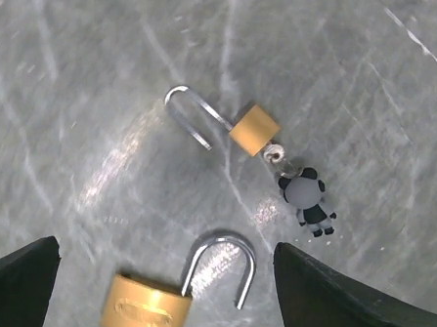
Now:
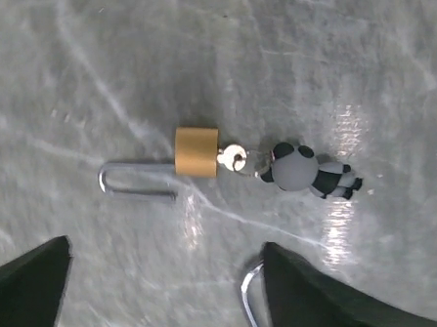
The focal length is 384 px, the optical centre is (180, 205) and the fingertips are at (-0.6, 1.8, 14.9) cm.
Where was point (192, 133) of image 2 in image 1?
[261, 117]
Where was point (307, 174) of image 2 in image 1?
[309, 201]
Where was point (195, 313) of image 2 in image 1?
[149, 240]
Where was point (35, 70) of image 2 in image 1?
out of view
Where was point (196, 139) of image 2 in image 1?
[261, 123]
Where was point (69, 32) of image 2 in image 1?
out of view
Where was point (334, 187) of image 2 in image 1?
[315, 222]
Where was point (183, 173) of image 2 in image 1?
[231, 137]
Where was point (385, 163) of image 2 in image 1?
[350, 231]
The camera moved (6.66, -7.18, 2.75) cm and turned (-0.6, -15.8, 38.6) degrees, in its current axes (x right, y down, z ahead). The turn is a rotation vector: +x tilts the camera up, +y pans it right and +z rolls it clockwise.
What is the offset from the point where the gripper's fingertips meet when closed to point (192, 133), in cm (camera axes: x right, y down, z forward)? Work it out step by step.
Match in image 1: (261, 117)
Lens distortion: small
With the camera's turn undone = (261, 117) rotated by (0.6, 15.8, -38.6) degrees = (290, 36)
Shift in x = 290 - 192 = 98 px
Pixels from centre = 290 - 180 = 110 px
Depth = (focal length × move right - pixels from centre × move ahead) / shift = (384 × 6.66 - 110 × 2.75) / 98 = (2557.44 - 302.5) / 98 = 2254.94 / 98 = 23.0 cm
Right of the camera = (x - centre x) × depth / focal length = (192 - 180) × 23.0 / 384 = 0.7 cm
Down from the camera = (y - centre y) × depth / focal length = (133 - 205) × 23.0 / 384 = -4.3 cm
Offset = (right, down, depth) - fingertips = (0.7, -4.3, 23.0) - (-0.6, 1.8, 14.9) = (1.3, -6.1, 8.1) cm
Between the fingers? no
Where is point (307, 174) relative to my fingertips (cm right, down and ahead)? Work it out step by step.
Match in image 1: (309, 201)
Lens distortion: small
With the camera's turn undone = (309, 201) rotated by (0.6, 15.8, -38.6) degrees = (395, 68)
Shift in y = 68 - 174 = -106 px
Pixels from centre = 68 - 205 = -137 px
Depth = (focal length × move down - pixels from centre × move ahead) / shift = (384 × (-7.18) - (-137) × 2.75) / (-106) = (-2757.12 - (-376.75)) / (-106) = -2380.37 / (-106) = 22.5 cm
Right of the camera = (x - centre x) × depth / focal length = (307 - 180) × 22.5 / 384 = 7.4 cm
Down from the camera = (y - centre y) × depth / focal length = (174 - 205) × 22.5 / 384 = -1.8 cm
Offset = (right, down, depth) - fingertips = (7.4, -1.8, 22.5) - (-0.6, 1.8, 14.9) = (8.0, -3.6, 7.6) cm
Between the fingers? no
